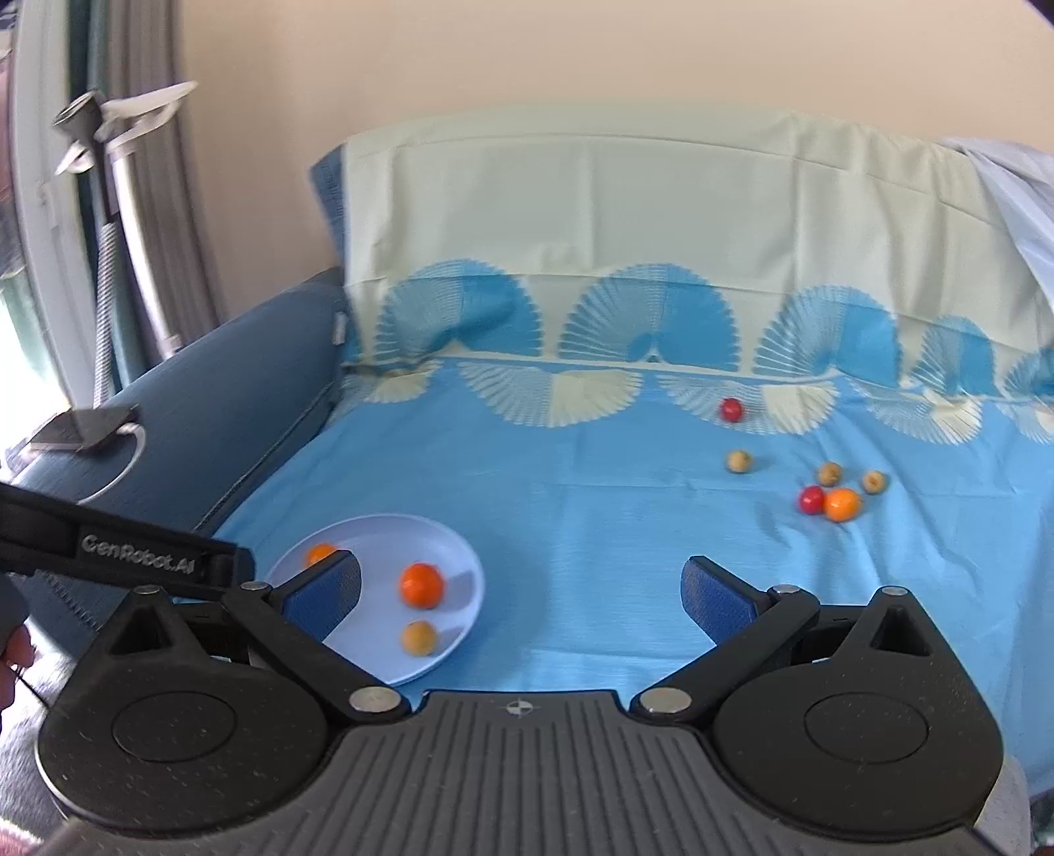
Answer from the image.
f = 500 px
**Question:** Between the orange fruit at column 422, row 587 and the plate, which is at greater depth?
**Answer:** the plate

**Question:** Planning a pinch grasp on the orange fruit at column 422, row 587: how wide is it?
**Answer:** ~36 millimetres

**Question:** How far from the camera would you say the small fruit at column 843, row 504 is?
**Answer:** ~418 millimetres

